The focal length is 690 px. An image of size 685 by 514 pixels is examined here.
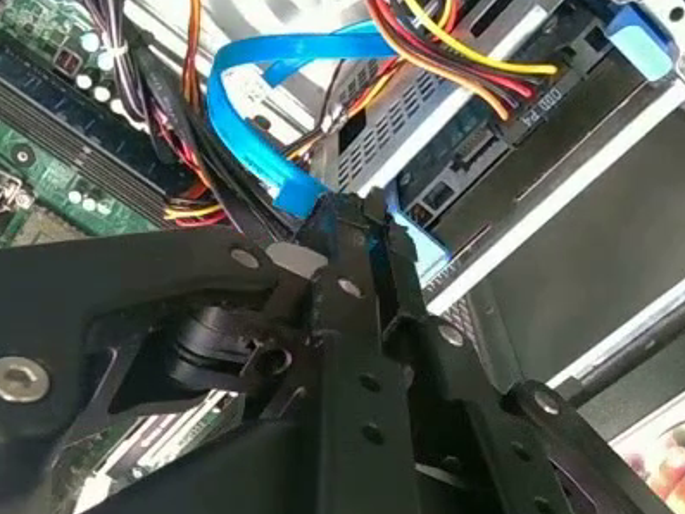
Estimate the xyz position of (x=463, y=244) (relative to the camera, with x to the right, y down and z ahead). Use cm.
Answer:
(3.5, -0.4, 20.0)

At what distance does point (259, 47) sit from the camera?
198mm

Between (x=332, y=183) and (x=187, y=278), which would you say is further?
(x=332, y=183)

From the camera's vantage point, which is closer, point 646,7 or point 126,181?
point 646,7

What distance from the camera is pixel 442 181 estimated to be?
0.190m

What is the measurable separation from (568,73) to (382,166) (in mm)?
54

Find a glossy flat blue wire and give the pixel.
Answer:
(283, 173)

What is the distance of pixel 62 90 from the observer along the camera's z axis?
0.300m

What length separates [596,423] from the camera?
0.674ft

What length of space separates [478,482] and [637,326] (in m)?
0.125

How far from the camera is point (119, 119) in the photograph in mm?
309

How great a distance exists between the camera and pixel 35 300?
7.8 centimetres

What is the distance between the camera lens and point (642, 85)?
0.178 m

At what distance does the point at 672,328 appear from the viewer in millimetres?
192

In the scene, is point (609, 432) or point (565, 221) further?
point (565, 221)

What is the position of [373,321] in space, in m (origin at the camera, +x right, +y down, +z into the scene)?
(0.005, 0.011, 0.111)

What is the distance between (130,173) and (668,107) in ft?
0.745

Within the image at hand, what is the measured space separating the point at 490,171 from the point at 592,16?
0.147ft
